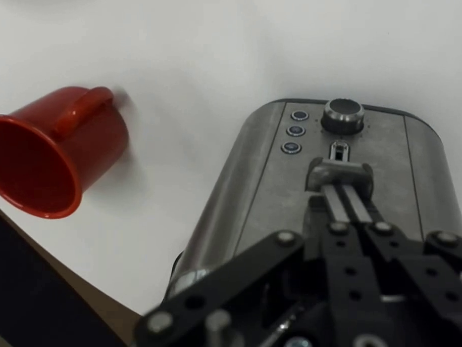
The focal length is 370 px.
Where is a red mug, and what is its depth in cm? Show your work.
Position in the image: (91, 139)
Endpoints: (34, 102), (75, 210)
Apparent size = sqrt((75 - 34)^2 + (210 - 102)^2) = 116 px
Real size: about 9.0 cm
Depth = focal length * real size / apparent size = 370 * 9.0 / 116 = 28.7 cm
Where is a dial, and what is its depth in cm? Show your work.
Position in the image: (343, 117)
Endpoints: (322, 115), (363, 117)
Apparent size = sqrt((363 - 322)^2 + (117 - 115)^2) = 41 px
Real size: about 2.6 cm
Depth = focal length * real size / apparent size = 370 * 2.6 / 41 = 23.5 cm
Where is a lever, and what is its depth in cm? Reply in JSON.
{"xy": [339, 172], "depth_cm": 17.3}
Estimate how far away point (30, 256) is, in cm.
75.5
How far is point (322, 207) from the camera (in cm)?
15.8
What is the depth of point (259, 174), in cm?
20.7
